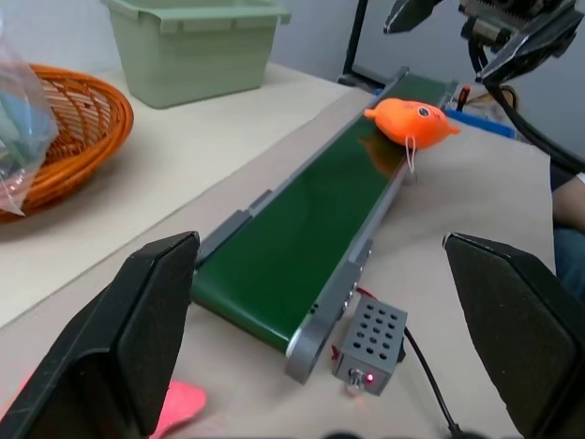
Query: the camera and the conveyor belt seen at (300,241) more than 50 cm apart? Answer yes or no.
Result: no
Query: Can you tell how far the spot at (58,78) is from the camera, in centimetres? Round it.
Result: I'd estimate 44 cm.
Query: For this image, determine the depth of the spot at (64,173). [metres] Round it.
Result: 0.31 m, roughly.
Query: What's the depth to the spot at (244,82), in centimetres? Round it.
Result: It's 66 cm away.
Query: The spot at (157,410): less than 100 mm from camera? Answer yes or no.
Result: yes
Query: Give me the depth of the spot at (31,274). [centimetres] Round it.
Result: Somewhere near 30 cm.
